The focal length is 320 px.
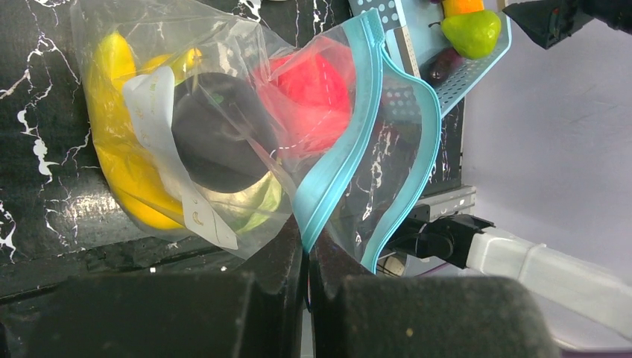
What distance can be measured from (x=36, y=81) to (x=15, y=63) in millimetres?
16

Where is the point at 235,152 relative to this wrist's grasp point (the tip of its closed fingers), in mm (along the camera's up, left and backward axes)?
(35, 41, -36)

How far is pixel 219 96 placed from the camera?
19.0 centimetres

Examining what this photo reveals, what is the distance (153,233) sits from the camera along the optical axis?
31.5 cm

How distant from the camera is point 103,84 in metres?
0.24

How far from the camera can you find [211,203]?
0.644 feet

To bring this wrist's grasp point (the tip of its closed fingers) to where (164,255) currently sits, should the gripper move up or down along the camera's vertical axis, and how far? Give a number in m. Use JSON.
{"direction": "down", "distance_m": 0.058}

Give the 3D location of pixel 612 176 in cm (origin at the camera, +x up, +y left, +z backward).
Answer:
(1.0, -51.6, -54.3)

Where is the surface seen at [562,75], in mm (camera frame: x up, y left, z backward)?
(193, -458, -578)

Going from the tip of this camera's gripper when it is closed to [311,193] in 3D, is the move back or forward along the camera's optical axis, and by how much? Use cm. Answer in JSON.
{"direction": "back", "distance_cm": 4.3}

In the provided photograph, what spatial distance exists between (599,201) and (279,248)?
0.69 m

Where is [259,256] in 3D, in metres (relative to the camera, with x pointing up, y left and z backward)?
(-0.021, 0.015, -0.093)

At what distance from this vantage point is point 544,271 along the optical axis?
1.244 feet

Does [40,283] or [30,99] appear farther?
[40,283]

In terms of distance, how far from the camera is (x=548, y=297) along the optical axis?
37.5 centimetres

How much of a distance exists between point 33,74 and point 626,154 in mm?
790

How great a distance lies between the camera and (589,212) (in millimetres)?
573

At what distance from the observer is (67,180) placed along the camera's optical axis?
26.9cm

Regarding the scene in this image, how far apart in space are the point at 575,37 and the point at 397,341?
2.448ft

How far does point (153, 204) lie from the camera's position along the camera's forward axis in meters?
0.25

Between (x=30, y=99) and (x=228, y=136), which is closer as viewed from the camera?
(x=228, y=136)

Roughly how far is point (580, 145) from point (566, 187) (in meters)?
0.08

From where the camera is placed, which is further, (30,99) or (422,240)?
(422,240)

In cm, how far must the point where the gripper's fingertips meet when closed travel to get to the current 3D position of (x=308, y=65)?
9.1

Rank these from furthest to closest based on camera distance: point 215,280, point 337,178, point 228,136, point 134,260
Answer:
point 134,260, point 228,136, point 337,178, point 215,280

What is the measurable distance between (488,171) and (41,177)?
0.75 meters

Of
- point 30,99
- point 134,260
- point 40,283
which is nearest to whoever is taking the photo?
point 30,99
